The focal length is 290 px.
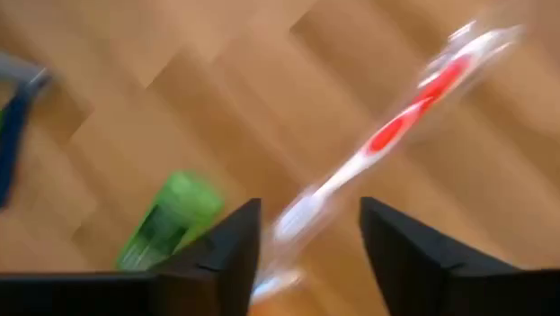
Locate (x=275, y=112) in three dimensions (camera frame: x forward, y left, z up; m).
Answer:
(0.179, 0.003, 0.028)

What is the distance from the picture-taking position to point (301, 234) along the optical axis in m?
0.18

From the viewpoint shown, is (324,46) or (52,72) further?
(52,72)

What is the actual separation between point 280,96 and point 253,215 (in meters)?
0.10

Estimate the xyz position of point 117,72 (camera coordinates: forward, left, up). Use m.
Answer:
(0.200, 0.111, 0.058)

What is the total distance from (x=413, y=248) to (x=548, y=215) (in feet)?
0.46

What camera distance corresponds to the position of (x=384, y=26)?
0.16 metres

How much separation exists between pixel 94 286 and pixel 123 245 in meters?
0.20

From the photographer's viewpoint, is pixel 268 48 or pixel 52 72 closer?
pixel 268 48

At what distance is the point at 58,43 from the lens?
209 mm

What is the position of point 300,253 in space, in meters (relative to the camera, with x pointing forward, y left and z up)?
(0.181, -0.013, -0.059)

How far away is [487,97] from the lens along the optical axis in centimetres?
15.3

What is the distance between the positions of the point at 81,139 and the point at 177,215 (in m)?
0.10

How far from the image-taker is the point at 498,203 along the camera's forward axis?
0.510 ft

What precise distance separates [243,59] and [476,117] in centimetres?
13.9

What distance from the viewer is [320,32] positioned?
17.0 centimetres

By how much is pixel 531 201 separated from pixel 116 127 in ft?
0.85

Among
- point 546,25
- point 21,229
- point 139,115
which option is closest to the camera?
point 546,25

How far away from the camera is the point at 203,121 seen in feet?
0.62

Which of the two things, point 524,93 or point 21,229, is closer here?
point 524,93

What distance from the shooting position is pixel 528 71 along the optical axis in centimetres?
14.8

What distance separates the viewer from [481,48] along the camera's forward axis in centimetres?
15.2

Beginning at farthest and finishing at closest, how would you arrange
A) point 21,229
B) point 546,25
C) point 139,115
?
point 21,229 → point 139,115 → point 546,25
